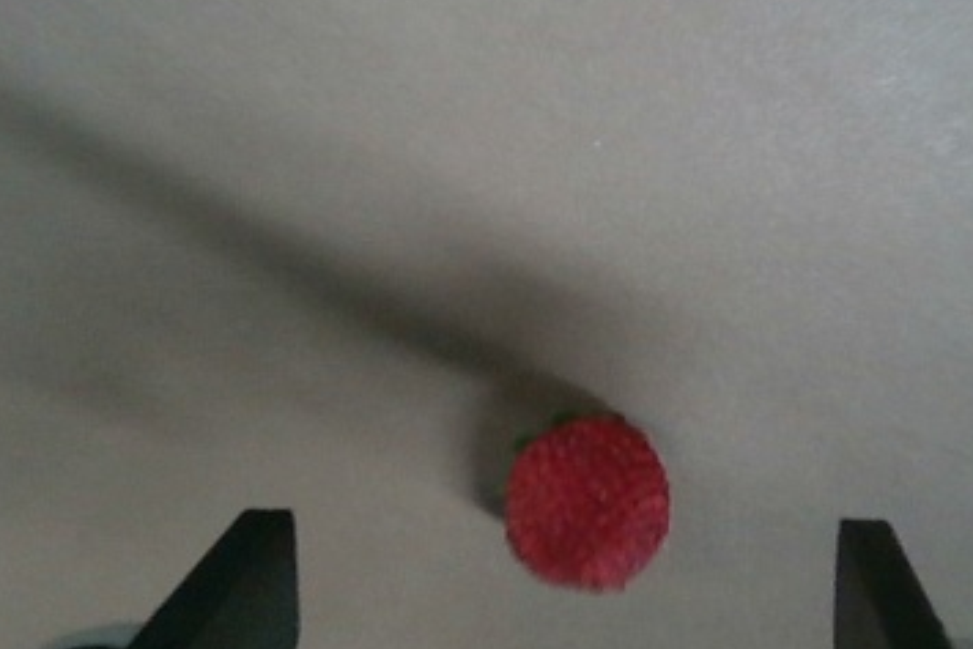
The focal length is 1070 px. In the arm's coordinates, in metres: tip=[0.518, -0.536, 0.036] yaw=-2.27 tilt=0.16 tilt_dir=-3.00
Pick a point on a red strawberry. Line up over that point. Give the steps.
Red strawberry: at (587, 499)
Where the gripper would land: (560, 530)
Offset right in the picture ≈ 0.005 m
Offset up in the picture ≈ 0.005 m
Picture right, in the arm's axes = (cos(yaw), sin(yaw)) = (cos(-2.27), sin(-2.27)) = (-0.644, -0.765)
Picture up, in the arm's axes = (-sin(yaw), cos(yaw)) = (0.765, -0.644)
Move = offset right × picture right + offset up × picture up = 0.005 × (-0.644, -0.765) + 0.005 × (0.765, -0.644) = (0.001, -0.007) m
Goal = tip + move = (0.518, -0.536) + (0.001, -0.007) = (0.519, -0.543) m
Length of the move = √(0.001² + (-0.007)²) = 0.007 m
Lined up before the move (within 0.02 m)? 0.007 < 0.02, so yes
